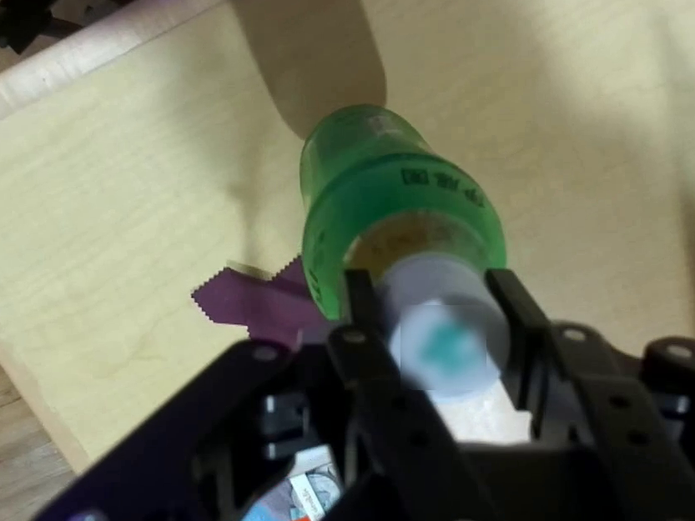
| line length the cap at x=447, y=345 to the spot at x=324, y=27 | 0.266 m |
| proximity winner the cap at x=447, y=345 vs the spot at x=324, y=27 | the cap at x=447, y=345 |
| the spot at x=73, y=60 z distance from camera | 0.361 m |
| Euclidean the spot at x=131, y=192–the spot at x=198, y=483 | 0.325 m |
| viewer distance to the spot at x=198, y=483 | 0.090 m |
